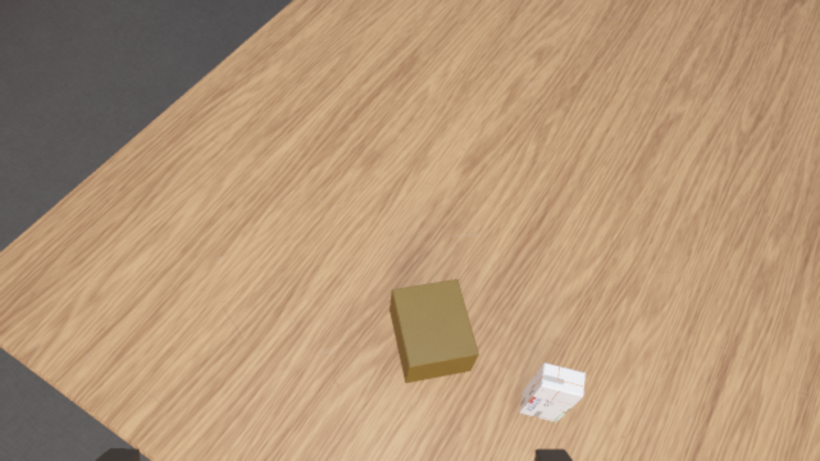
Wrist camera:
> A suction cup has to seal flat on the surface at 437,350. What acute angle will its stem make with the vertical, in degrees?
0 deg
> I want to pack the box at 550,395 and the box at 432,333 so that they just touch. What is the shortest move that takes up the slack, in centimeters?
4.1 cm
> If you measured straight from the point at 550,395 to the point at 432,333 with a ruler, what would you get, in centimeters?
9.2 cm
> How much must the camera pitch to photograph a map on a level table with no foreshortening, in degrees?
31 deg
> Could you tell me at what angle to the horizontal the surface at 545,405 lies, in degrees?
90 deg
